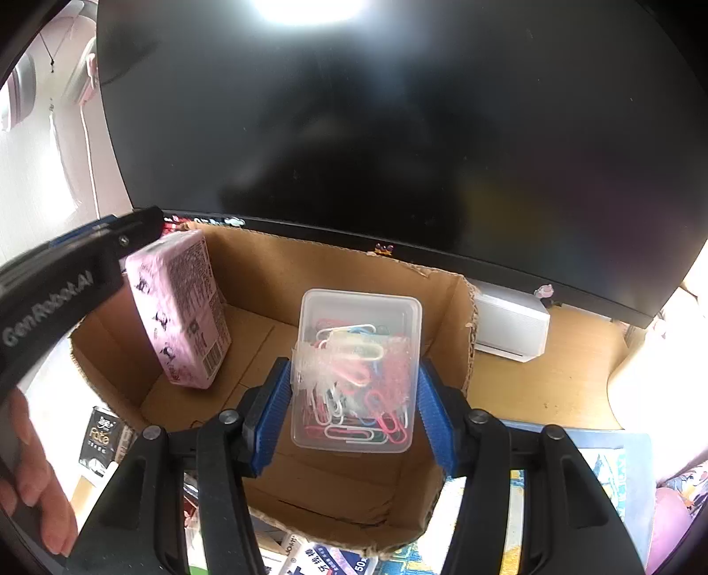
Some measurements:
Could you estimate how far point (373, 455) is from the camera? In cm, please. About 17.0 centimetres.
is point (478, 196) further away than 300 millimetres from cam No.
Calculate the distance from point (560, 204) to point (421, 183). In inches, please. About 3.7 inches.
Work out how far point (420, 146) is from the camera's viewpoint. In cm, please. About 13.7 centimetres.
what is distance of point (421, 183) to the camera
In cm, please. About 15.4 centimetres.
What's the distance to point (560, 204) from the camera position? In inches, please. About 5.1 inches.
